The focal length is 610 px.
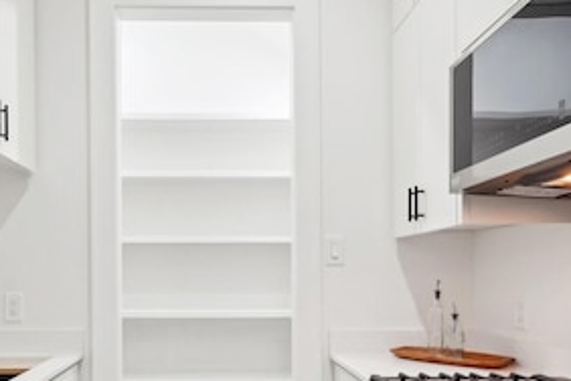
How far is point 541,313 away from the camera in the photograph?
212cm

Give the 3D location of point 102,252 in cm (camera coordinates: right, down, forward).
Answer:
(-76, 26, 246)

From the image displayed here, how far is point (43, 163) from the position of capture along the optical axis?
251 centimetres

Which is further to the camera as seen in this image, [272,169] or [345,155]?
[272,169]

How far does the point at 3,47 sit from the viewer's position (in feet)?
7.15

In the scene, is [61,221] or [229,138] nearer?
[61,221]

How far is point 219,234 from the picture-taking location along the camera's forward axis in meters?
3.64

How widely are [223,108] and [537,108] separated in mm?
2574

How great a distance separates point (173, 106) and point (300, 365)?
1.95m

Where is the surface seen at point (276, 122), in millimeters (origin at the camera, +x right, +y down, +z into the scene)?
(-71, -385, 3717)

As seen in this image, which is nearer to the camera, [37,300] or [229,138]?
[37,300]

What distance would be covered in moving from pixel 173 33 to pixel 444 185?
7.53 ft

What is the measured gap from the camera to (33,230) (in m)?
2.46

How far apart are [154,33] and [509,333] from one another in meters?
2.64

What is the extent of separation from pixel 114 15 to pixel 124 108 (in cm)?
121

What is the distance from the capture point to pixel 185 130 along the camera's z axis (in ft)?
12.1

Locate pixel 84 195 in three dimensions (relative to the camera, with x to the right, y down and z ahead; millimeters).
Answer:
(-845, 22, 2504)

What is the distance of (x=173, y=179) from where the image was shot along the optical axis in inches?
141

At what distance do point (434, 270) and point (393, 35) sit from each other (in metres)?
0.99

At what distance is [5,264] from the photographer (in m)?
2.42

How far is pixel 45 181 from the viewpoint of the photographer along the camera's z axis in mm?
2494
